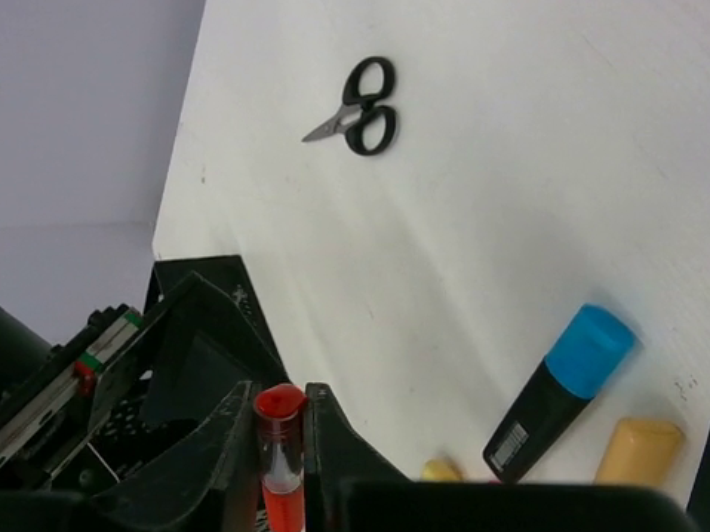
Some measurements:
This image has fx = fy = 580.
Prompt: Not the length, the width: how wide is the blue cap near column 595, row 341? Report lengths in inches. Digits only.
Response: 1.0

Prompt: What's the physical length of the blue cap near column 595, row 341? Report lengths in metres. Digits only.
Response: 0.036

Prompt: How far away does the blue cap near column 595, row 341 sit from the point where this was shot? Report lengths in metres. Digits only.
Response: 0.233

